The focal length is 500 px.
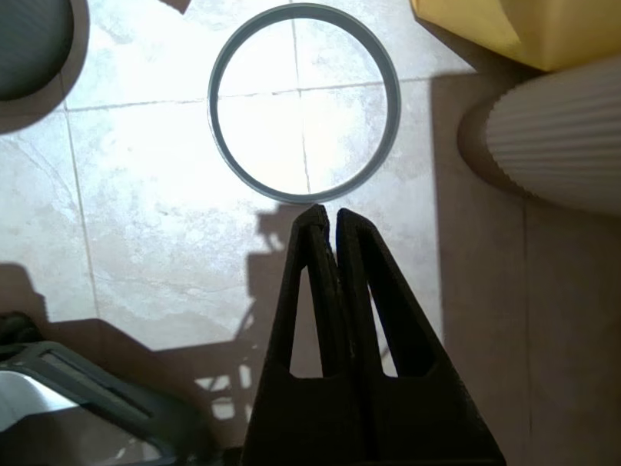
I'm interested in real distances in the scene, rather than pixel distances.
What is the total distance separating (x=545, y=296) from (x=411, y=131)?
12.41 inches

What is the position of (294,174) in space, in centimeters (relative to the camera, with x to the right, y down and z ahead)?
(-2.4, -7.8, 66.5)

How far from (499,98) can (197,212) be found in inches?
16.34

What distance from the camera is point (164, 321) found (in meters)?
0.669

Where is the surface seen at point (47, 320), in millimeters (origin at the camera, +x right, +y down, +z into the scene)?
(-359, 118, 651)

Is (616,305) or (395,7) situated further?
(616,305)

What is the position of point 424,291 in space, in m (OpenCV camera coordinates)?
(0.159, 0.082, 0.702)

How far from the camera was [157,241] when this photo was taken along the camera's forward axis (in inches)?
25.82

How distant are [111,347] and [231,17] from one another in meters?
0.468

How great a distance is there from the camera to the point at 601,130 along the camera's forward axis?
0.427 meters

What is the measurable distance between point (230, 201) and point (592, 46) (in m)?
0.441

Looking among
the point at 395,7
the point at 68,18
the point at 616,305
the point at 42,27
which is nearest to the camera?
the point at 42,27

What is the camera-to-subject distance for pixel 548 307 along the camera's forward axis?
731 mm

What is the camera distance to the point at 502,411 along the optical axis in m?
0.739

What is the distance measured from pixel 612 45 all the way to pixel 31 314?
73.4cm

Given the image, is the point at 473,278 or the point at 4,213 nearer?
the point at 4,213

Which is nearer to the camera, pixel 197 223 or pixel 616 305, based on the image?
pixel 197 223

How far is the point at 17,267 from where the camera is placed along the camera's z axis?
63.8 centimetres

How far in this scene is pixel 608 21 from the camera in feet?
1.393

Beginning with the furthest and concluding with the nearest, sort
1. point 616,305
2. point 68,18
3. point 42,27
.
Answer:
1. point 616,305
2. point 68,18
3. point 42,27

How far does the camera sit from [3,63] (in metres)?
0.476

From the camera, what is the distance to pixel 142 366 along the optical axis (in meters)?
0.673

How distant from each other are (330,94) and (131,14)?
0.272m
